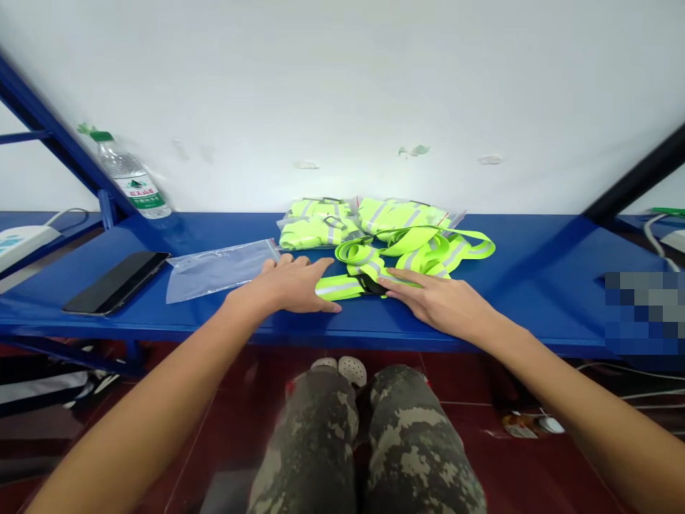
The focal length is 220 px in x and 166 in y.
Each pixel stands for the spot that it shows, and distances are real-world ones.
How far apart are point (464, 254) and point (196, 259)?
46.6 cm

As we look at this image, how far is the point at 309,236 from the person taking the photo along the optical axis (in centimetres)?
39.4

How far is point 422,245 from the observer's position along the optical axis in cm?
37.1

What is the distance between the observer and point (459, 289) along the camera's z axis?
0.919ft

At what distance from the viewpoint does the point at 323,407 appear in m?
0.383

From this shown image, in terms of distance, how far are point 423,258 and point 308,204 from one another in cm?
29.7

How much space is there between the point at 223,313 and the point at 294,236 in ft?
0.762

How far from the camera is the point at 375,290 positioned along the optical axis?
33.0cm

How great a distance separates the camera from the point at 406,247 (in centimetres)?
38.1

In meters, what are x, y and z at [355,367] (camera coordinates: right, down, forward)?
(0.047, 0.575, 0.883)

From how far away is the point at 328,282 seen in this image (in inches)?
13.34

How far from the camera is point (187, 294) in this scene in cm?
31.2

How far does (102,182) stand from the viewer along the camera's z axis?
1.511 ft

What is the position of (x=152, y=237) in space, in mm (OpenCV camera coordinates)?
(-526, -74, 574)

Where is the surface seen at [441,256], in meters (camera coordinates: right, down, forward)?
(0.161, -0.001, 0.385)

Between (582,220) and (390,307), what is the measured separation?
62.8 cm
